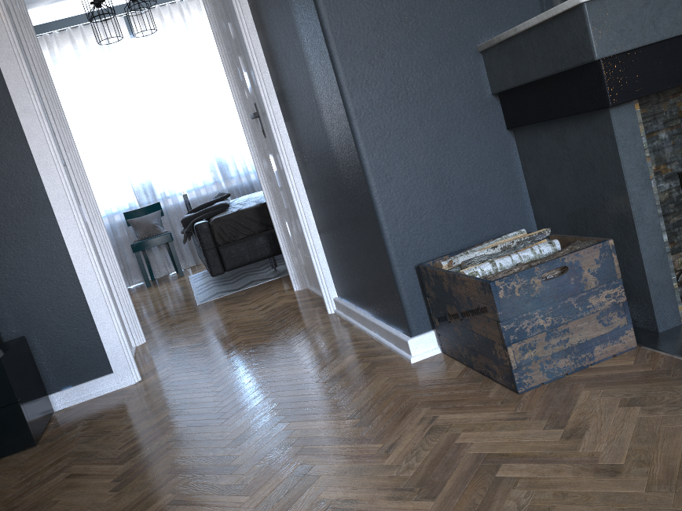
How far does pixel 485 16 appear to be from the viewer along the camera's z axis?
2.41 m

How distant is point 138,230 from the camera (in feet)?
24.1

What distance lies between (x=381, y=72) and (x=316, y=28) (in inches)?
10.4

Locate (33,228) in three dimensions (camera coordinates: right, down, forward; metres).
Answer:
(-1.40, -0.12, 3.16)

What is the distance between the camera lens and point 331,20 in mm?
2280

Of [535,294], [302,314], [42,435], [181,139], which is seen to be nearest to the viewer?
[535,294]

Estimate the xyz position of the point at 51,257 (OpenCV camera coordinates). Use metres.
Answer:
(-1.33, 0.01, 3.19)

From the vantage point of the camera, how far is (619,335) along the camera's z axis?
1.95 m

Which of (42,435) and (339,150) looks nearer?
(339,150)

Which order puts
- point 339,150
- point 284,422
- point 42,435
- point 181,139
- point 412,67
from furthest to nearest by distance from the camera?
point 181,139, point 42,435, point 339,150, point 412,67, point 284,422

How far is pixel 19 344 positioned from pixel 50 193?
68 centimetres

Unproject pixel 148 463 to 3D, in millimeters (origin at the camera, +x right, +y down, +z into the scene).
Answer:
(-613, 665, 2198)

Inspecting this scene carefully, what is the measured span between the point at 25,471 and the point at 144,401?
566 mm

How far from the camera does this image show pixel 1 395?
8.81 ft

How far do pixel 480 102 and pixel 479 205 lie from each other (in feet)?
1.16

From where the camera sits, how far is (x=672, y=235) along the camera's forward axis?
260 centimetres

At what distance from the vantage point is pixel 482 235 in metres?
2.47

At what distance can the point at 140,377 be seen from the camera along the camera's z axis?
332cm

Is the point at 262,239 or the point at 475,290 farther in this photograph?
the point at 262,239

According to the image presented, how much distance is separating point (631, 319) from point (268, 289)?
3152 millimetres

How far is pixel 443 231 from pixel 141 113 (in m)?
5.87

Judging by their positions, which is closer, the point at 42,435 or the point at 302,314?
the point at 42,435

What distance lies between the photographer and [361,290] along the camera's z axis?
2954 mm
